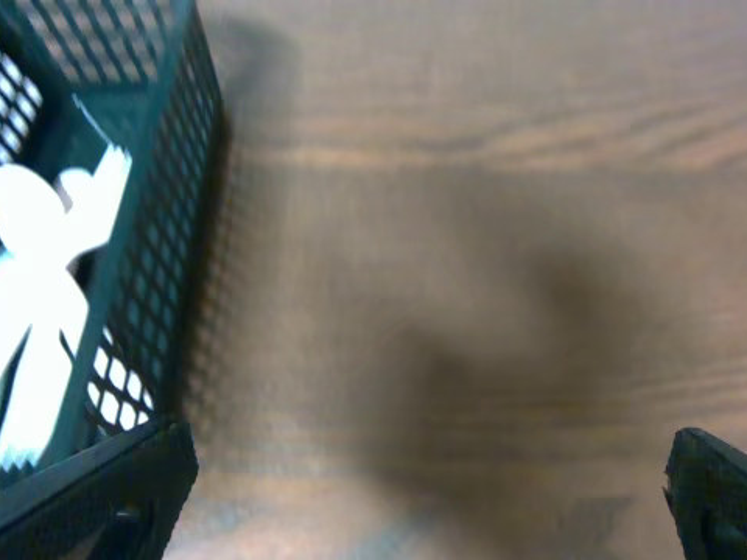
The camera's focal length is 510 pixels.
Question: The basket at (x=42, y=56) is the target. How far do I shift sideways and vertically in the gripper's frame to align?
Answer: left by 22.2 cm and up by 6.7 cm

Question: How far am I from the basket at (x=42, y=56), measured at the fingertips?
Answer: 33.4 cm

